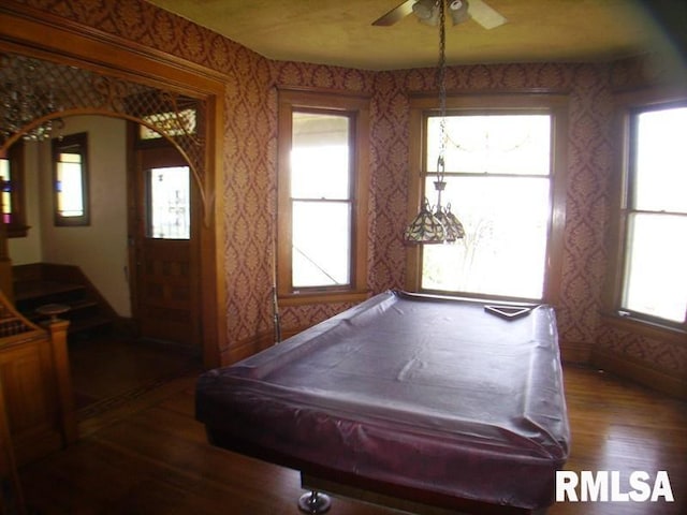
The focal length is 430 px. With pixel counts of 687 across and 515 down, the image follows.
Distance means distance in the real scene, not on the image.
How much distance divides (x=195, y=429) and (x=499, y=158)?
359 cm

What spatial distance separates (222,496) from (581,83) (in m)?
4.40

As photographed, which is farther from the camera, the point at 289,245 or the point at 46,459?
the point at 289,245

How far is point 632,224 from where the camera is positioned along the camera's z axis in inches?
154

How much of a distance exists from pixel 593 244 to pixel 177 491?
3964mm

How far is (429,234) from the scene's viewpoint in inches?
94.8

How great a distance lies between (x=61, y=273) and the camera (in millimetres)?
5406

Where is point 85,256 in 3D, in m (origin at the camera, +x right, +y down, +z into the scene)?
(-3.11, -0.01, 5.23)

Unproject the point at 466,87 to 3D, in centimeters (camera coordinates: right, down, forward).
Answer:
(120, -166, 424)

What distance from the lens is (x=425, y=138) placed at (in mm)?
4457

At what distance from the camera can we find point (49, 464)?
248 centimetres

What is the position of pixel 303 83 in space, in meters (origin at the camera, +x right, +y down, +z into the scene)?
(-0.40, -1.72, 4.29)

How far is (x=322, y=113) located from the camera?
4.44 meters

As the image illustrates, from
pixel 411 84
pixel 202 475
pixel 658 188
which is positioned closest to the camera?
pixel 202 475

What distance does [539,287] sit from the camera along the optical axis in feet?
14.1

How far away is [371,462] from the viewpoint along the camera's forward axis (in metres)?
1.30

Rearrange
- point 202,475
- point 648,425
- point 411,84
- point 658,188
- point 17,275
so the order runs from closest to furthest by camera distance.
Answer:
point 202,475 → point 648,425 → point 658,188 → point 411,84 → point 17,275

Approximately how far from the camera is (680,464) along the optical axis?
2.54 meters

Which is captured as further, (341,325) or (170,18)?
(170,18)

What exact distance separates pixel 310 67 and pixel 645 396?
4.15m

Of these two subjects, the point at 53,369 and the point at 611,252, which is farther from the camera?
the point at 611,252

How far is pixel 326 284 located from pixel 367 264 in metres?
0.49

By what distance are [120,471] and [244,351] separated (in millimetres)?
1730
